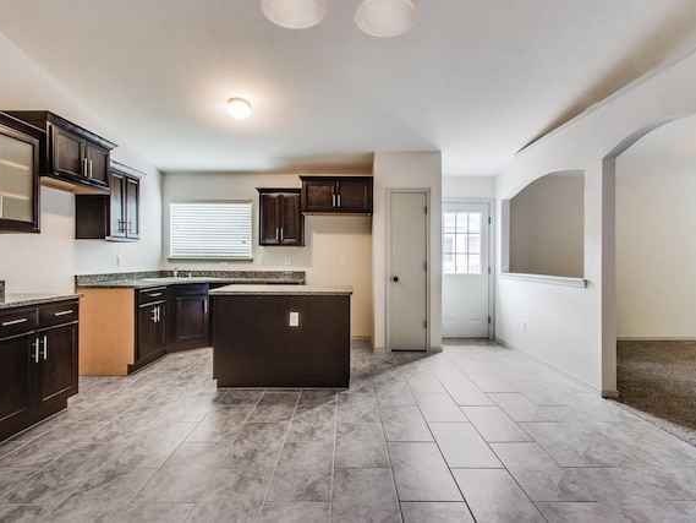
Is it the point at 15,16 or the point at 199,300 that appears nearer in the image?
the point at 15,16

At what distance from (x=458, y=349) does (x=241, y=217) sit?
4.04 meters

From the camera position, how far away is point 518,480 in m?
1.90

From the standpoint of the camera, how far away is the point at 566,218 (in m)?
5.25

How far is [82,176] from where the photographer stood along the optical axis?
328cm

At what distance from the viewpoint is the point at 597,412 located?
277cm

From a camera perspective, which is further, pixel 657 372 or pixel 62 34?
pixel 657 372

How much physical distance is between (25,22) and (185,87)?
125 cm

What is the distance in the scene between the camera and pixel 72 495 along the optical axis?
1.80 metres

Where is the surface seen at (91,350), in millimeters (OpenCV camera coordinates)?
(-2927, 1016, 3781)

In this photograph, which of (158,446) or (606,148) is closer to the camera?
(158,446)

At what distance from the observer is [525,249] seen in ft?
17.4

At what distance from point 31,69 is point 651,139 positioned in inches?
268

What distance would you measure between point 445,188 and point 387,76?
2.62 m

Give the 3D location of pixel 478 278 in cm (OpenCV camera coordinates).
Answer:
(219, 28, 543)

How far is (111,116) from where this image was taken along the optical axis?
4.09m

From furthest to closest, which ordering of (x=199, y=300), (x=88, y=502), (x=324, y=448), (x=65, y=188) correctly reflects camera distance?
(x=199, y=300) > (x=65, y=188) > (x=324, y=448) > (x=88, y=502)

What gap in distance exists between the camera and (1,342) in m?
2.31

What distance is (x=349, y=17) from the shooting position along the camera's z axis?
2702 millimetres

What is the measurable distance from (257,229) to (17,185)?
3.08 metres

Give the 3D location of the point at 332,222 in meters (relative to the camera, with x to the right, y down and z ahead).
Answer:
(-0.26, -0.65, 5.41)

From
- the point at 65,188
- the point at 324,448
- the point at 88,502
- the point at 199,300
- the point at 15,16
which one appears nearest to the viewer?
the point at 88,502

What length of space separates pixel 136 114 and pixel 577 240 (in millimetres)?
6577
